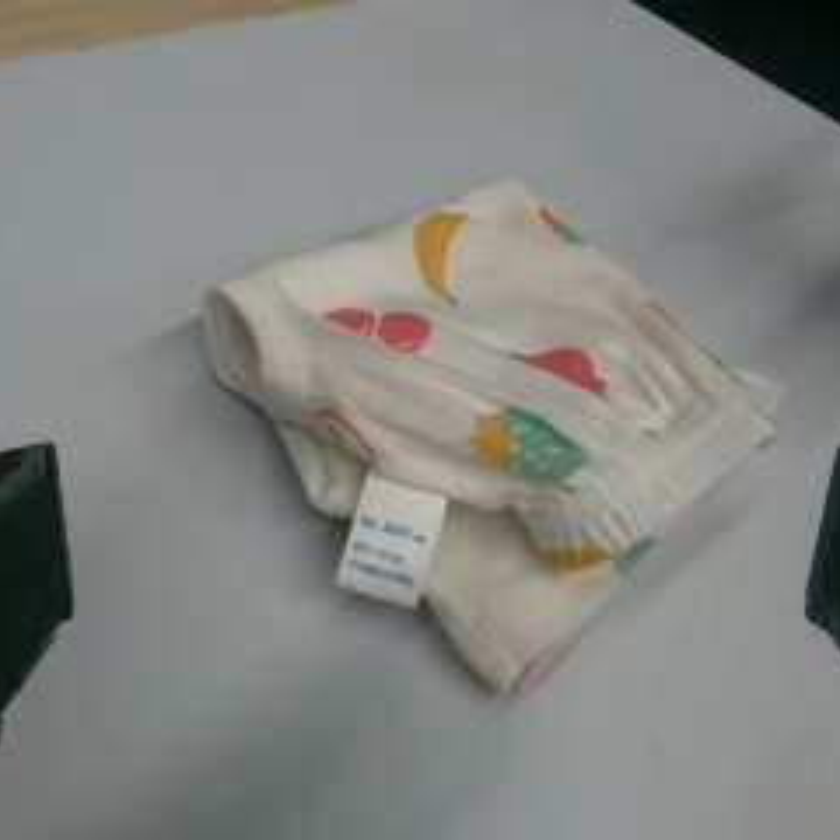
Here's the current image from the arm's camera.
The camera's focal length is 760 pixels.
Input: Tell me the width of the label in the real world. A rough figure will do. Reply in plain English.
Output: I'd say 20 mm.
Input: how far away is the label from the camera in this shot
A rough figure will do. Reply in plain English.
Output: Somewhere near 181 mm.
